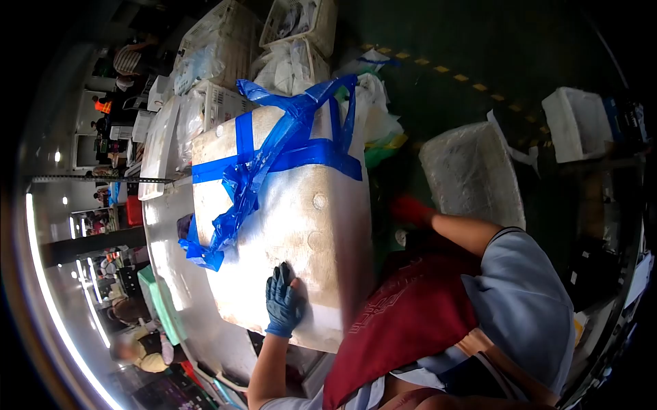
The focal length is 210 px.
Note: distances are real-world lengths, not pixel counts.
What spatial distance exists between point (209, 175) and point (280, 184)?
244 millimetres

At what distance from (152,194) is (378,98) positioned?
1.366 meters

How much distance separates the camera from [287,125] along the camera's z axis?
35.1cm

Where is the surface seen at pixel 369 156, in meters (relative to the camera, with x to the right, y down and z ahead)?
(0.157, -0.245, 1.043)

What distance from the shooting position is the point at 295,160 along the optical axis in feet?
1.258

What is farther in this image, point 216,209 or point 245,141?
point 216,209

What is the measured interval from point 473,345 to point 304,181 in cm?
35.6

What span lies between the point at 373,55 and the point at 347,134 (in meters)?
1.199

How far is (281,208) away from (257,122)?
19.5cm

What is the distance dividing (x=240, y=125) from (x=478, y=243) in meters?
0.564

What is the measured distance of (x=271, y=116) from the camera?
394mm

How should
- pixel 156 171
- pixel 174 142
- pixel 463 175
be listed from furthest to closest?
1. pixel 463 175
2. pixel 174 142
3. pixel 156 171

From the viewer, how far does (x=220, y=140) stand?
1.470ft

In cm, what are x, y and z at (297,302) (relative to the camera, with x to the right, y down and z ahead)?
(-8.7, 20.8, 40.5)

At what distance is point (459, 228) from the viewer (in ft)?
1.217

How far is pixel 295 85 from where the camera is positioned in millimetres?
967

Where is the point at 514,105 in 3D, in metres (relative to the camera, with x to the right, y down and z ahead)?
(1.174, -0.664, 0.911)

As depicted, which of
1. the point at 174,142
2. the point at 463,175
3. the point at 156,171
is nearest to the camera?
the point at 156,171

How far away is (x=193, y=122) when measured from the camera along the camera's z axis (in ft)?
2.604

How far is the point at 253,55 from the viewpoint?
1007 millimetres

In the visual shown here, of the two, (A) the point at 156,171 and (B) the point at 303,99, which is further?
(A) the point at 156,171

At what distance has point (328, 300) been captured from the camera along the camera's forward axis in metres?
0.393

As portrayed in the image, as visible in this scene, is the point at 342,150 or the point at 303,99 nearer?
the point at 303,99
